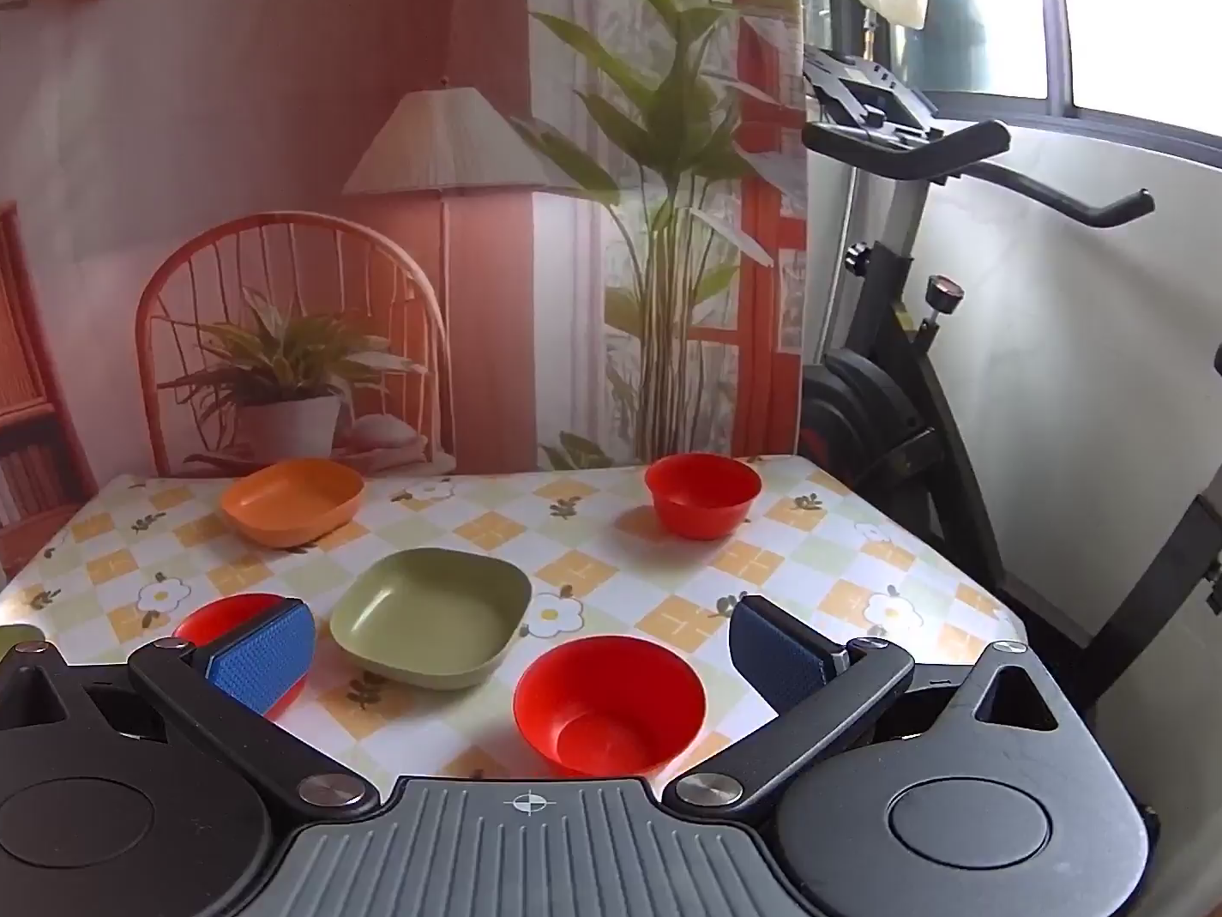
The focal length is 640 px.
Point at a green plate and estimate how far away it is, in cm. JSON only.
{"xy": [432, 617], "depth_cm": 52.1}
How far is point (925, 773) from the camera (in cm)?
5.3
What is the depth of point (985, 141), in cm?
40.8
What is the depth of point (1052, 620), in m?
0.577
